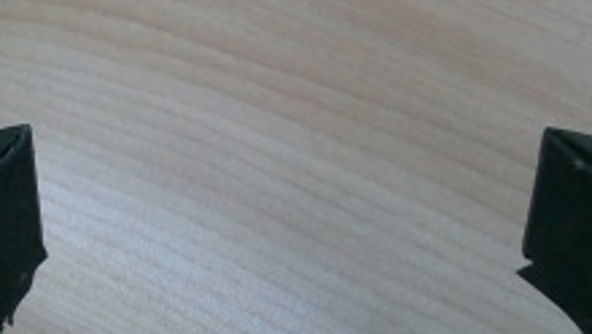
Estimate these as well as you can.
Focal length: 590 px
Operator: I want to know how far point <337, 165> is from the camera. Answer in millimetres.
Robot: 174 millimetres
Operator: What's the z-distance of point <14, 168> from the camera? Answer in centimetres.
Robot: 8.1 centimetres
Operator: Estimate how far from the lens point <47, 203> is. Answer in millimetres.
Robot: 161 millimetres
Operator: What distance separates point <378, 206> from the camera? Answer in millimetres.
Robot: 170 millimetres
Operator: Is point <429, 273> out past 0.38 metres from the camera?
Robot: no
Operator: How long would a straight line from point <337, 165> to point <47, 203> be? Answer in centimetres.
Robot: 8.4 centimetres
